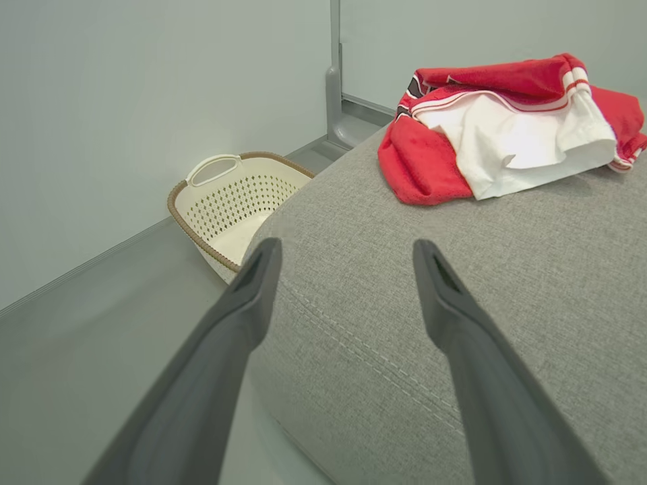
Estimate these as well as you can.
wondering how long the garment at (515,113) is 7.9 in
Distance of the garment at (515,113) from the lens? 10.5 in
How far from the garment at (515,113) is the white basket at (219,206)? 22.4 in
